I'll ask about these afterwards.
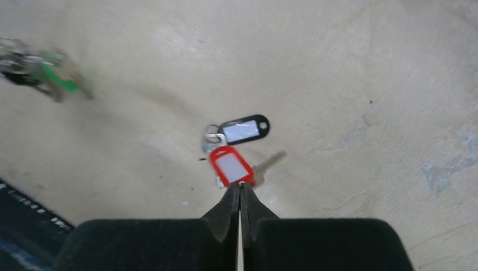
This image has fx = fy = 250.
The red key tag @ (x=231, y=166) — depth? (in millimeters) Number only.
199
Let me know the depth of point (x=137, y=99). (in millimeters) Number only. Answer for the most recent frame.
231
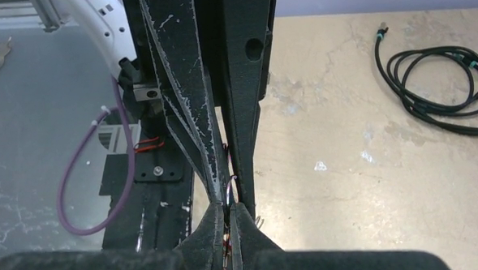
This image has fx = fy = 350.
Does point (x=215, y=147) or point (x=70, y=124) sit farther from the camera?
point (x=70, y=124)
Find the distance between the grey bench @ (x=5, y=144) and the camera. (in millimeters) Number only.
537
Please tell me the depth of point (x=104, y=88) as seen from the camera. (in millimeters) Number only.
595
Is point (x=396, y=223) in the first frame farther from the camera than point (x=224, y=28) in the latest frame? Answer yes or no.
yes
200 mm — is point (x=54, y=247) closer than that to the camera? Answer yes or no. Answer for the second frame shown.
no
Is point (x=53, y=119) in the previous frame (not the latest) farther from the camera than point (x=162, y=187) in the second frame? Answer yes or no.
no
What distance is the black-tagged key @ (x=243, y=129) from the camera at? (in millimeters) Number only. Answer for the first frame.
220
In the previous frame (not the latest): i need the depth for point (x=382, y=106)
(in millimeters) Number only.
204
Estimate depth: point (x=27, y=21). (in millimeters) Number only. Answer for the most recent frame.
706
